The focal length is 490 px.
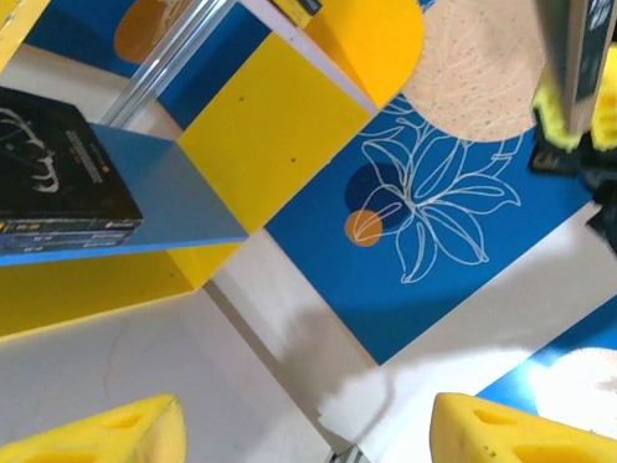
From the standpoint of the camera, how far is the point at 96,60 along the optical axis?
78.0 centimetres

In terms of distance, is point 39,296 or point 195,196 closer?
point 39,296

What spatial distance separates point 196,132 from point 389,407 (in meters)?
0.548

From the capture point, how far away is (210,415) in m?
0.618

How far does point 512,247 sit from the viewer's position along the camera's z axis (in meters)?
0.735

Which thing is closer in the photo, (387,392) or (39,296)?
(39,296)

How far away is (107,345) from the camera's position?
22.46 inches

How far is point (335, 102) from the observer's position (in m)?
0.678

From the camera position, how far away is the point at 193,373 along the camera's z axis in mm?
650

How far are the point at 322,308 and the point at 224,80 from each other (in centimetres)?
43.3

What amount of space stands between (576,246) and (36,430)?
709 millimetres

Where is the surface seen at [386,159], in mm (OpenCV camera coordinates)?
(125, -115, 786)

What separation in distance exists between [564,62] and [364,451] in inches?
29.55

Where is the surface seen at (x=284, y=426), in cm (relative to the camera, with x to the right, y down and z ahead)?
(-3.5, 28.9, 72.0)

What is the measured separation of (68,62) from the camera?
2.436ft

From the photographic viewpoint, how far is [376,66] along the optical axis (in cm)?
66.6

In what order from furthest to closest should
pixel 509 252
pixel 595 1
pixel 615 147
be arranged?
pixel 509 252 > pixel 615 147 > pixel 595 1

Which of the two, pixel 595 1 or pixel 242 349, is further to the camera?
pixel 242 349

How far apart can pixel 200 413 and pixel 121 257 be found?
248 millimetres

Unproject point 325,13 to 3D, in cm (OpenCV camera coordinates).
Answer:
(2.4, -30.7, 68.7)

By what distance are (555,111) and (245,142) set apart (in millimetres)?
498

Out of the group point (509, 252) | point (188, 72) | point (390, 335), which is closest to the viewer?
point (509, 252)

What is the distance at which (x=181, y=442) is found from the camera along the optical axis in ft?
0.303
